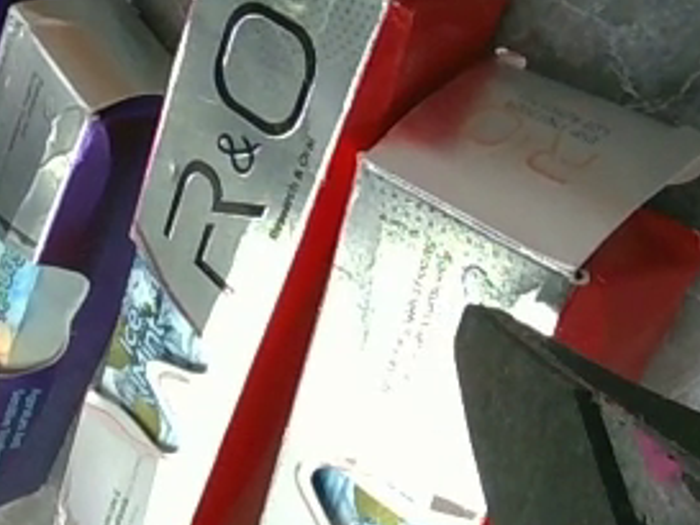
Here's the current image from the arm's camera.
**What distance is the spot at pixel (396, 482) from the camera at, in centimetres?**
around 19.2 cm

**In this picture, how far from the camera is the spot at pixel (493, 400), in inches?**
around 5.5 in

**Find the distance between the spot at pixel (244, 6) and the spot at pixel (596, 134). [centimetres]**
around 7.1 cm

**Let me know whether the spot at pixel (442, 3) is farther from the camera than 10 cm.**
yes

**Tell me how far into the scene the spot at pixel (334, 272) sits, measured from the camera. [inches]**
around 7.6 in

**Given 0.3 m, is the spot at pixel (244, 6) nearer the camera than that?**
yes

